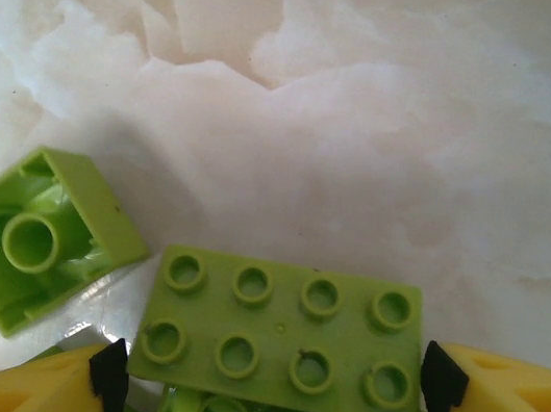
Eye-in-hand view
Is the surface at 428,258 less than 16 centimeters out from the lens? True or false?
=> true
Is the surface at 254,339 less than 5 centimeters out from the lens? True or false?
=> false
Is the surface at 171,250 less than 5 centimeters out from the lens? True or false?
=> false
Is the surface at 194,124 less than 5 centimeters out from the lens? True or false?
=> false
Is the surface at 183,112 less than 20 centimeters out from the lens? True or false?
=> true
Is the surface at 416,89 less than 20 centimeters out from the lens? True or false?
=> true
